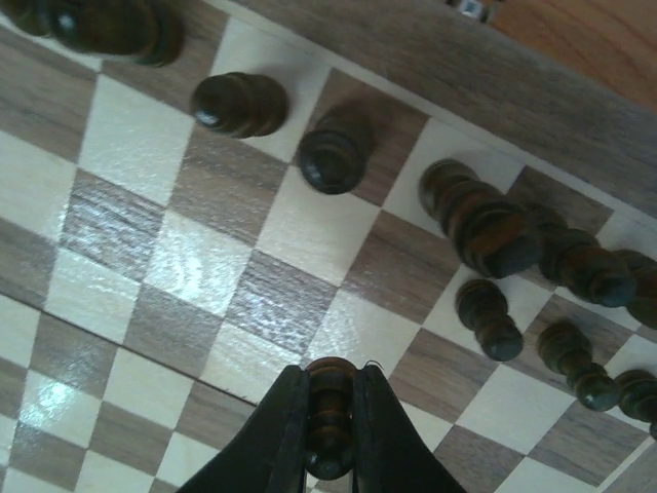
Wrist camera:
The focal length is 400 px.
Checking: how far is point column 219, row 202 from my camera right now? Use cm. From the viewpoint of this photo, point column 219, row 202 is 12.6 centimeters away.
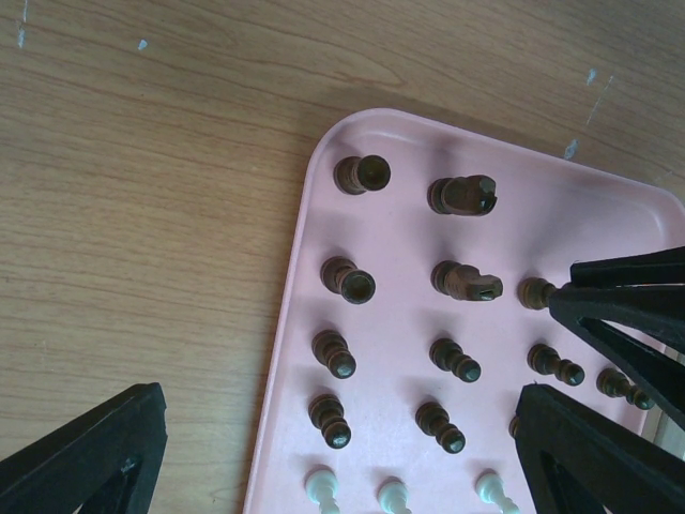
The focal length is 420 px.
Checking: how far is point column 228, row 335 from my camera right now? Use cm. From the viewpoint of this photo, point column 228, row 335 is 18.5 centimeters away.
